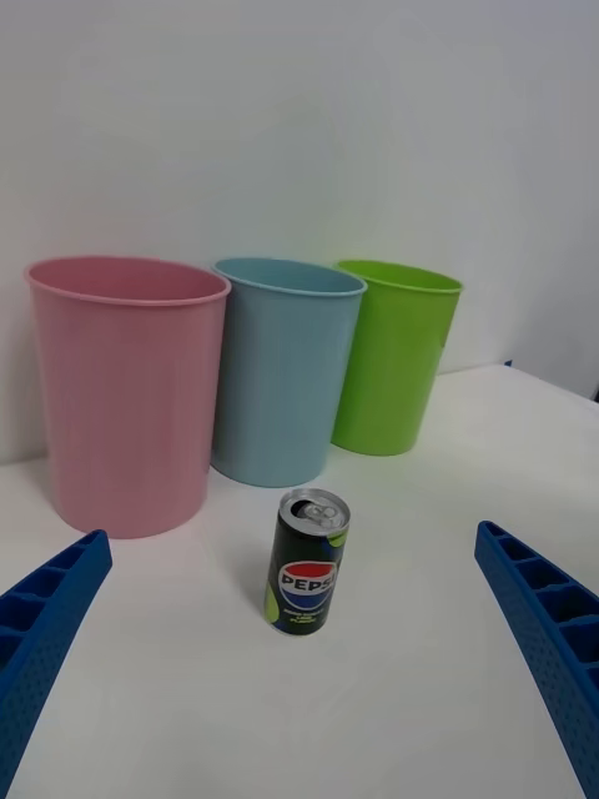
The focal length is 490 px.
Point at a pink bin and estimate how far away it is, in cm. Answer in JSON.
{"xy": [130, 376], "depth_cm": 37.3}
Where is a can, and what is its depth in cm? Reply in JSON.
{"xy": [311, 537], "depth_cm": 33.4}
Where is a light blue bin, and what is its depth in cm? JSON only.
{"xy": [286, 345], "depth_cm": 46.8}
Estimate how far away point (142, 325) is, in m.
0.35
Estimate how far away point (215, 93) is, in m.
0.47
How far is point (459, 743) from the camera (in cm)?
31.2
